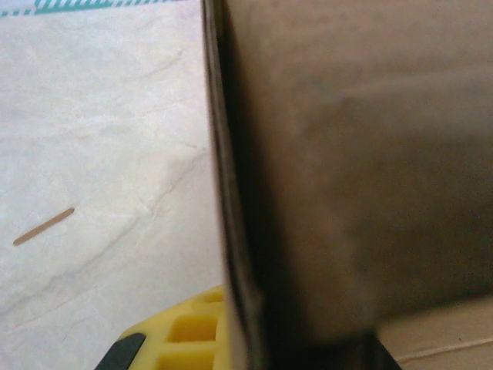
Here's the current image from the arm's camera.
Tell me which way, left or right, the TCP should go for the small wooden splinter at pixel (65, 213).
left
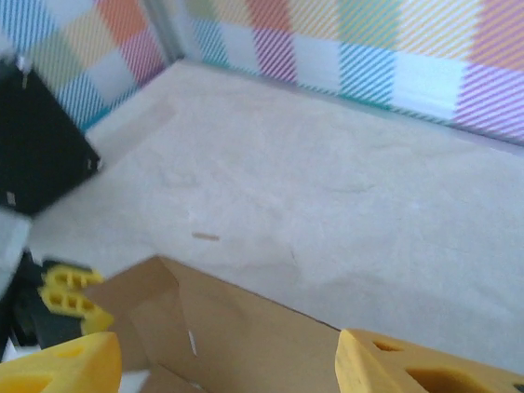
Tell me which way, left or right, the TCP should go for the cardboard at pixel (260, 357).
right
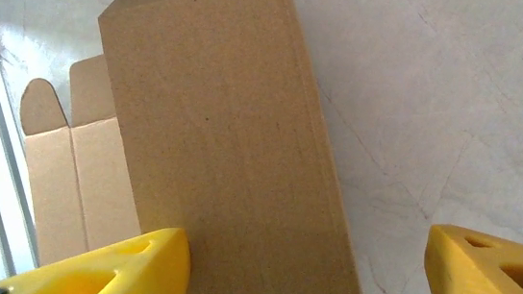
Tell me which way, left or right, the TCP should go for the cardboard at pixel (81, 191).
left
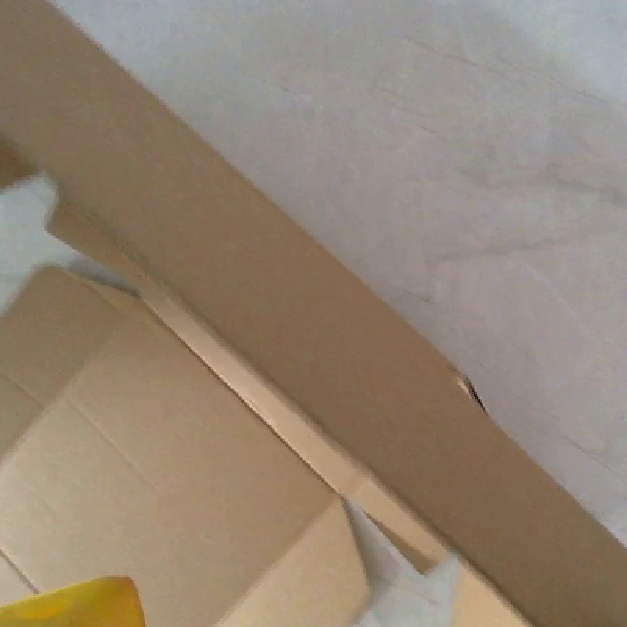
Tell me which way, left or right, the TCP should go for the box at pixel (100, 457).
left
